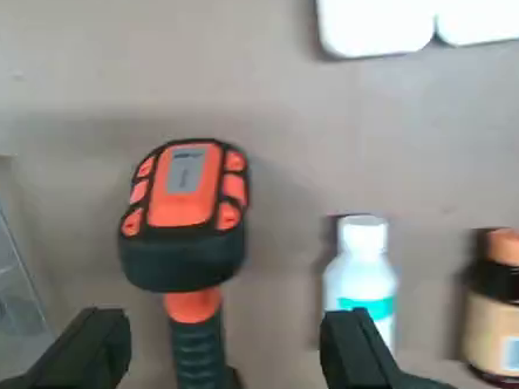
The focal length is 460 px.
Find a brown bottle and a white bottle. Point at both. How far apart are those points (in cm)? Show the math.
Brown bottle: at (503, 341), depth ≈ 27.7 cm
White bottle: at (360, 278), depth ≈ 27.0 cm
Difference in the image plane ≈ 9.9 cm
Depth difference = 27.7 - 27.0 = 0.7 cm
Straight-line distance = √(difference in the image plane² + depth difference²) = √(9.9² + 0.7²) = 9.9 cm
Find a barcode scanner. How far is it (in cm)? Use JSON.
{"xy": [183, 222], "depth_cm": 19.7}
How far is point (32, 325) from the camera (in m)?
0.311
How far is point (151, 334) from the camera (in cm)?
31.2
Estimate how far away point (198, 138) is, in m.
0.287
